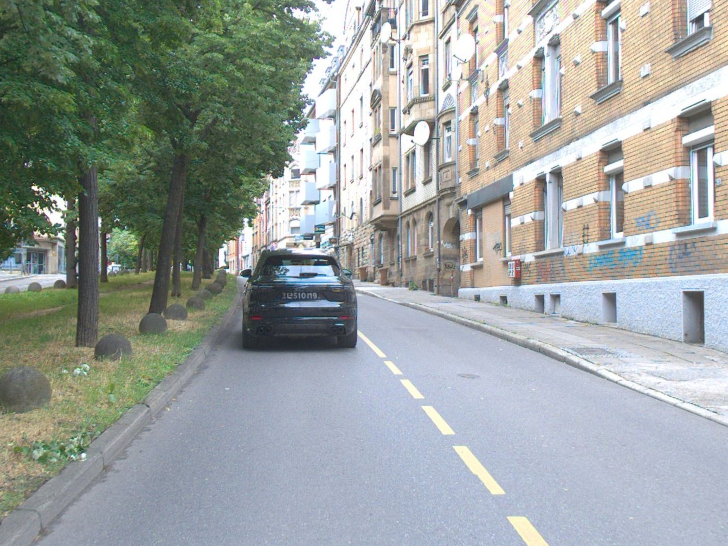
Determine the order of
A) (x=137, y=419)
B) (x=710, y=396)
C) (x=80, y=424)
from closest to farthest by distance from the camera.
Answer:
(x=80, y=424), (x=137, y=419), (x=710, y=396)

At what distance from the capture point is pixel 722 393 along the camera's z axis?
10.5 metres

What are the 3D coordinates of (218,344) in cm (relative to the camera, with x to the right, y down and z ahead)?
(-265, 124, 1596)

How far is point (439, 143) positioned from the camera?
3649 cm

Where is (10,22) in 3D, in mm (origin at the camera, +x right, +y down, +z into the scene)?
(-3884, -2625, 9509)

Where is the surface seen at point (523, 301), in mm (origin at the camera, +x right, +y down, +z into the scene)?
(4605, 770, 25362)

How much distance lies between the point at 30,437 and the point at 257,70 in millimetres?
14675

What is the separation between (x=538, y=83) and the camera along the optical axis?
24.4m

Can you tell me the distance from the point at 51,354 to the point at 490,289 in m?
18.8

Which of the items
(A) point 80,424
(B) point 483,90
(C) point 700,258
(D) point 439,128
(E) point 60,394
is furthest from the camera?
(D) point 439,128

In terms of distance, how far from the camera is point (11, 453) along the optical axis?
6289 mm

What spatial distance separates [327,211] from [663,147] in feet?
180

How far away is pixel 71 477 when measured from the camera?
19.1ft

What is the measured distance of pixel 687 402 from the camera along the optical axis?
33.2ft

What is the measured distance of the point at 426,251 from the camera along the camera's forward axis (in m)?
39.1

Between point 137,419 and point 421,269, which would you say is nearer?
point 137,419

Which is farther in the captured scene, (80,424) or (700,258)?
(700,258)

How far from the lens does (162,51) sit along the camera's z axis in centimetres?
1295

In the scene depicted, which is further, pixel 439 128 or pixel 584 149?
pixel 439 128

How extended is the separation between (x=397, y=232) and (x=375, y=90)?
752 centimetres

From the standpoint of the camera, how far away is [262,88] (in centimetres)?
1654

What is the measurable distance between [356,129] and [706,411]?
176ft

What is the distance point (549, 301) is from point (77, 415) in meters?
17.1
